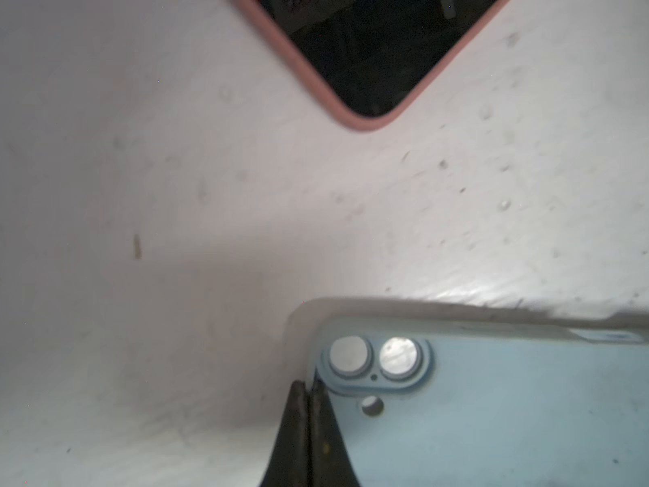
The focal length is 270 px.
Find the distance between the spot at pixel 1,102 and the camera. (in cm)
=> 8.1 centimeters
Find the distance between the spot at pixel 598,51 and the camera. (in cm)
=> 9.1 centimeters
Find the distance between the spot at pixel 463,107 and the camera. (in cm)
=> 9.0 centimeters
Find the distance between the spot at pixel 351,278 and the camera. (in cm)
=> 9.7 centimeters
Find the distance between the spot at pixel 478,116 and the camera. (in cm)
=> 9.1 centimeters
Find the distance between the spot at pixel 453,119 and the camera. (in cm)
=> 9.1 centimeters
